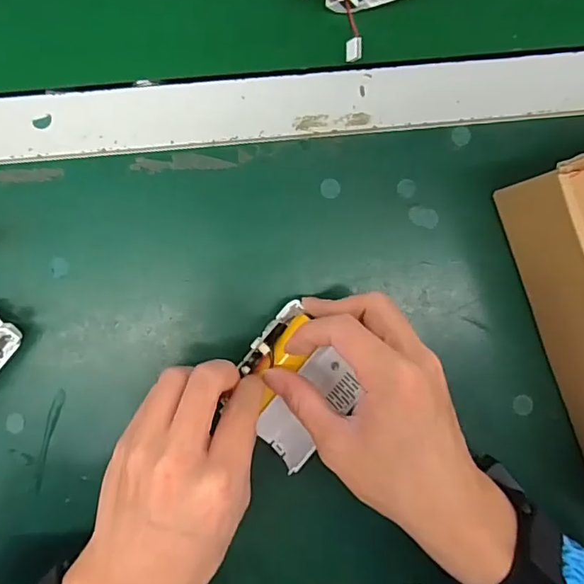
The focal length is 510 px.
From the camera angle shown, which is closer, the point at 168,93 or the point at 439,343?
the point at 168,93

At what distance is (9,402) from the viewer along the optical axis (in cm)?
31.8

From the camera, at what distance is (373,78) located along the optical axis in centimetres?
33.7

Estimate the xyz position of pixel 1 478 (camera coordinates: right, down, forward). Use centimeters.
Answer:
(-18.4, 11.6, 31.8)

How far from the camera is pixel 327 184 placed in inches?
13.38

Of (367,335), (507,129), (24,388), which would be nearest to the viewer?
(367,335)

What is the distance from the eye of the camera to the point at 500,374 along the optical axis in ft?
1.18

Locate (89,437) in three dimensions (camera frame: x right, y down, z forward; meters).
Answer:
(-0.131, 0.092, 0.328)

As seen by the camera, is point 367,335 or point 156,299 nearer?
point 367,335

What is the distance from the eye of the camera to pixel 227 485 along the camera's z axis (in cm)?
23.5

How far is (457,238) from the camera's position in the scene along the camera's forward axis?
353 mm

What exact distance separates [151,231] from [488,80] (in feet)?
0.81

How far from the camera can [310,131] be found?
334 millimetres

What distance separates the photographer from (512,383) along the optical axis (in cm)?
35.9

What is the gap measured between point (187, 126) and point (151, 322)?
5.11 inches

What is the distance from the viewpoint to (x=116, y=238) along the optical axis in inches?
12.75

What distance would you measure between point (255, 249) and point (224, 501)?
0.17 metres

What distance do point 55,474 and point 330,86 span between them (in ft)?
1.01

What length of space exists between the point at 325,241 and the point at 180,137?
118mm

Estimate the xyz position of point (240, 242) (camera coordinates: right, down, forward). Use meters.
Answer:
(-0.036, -0.035, 0.342)

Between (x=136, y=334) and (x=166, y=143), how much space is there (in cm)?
12.6

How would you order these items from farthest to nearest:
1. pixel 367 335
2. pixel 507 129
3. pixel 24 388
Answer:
pixel 507 129
pixel 24 388
pixel 367 335
